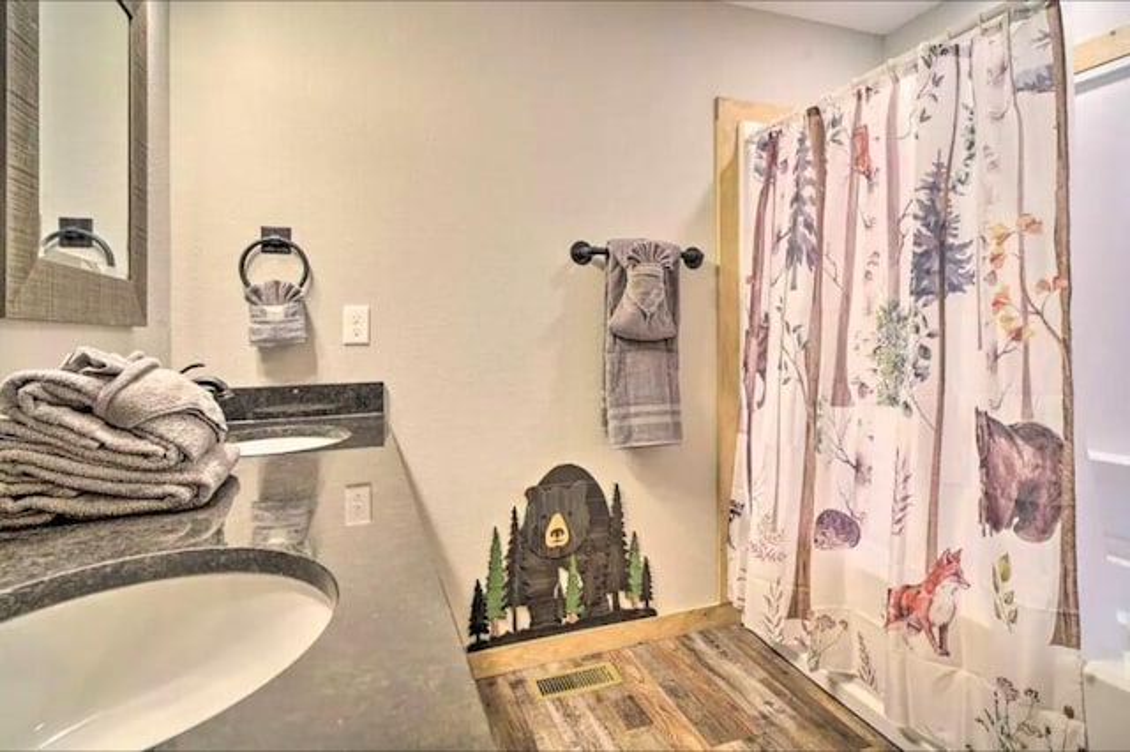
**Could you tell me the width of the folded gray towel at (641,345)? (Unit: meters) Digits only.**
0.216

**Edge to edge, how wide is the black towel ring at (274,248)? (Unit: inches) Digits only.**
5.9

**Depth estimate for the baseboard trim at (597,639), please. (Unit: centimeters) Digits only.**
206.2

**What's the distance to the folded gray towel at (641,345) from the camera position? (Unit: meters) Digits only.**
2.011

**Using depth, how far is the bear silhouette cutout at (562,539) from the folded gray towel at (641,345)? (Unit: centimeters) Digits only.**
64.0

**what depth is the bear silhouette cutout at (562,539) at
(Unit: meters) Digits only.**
2.049

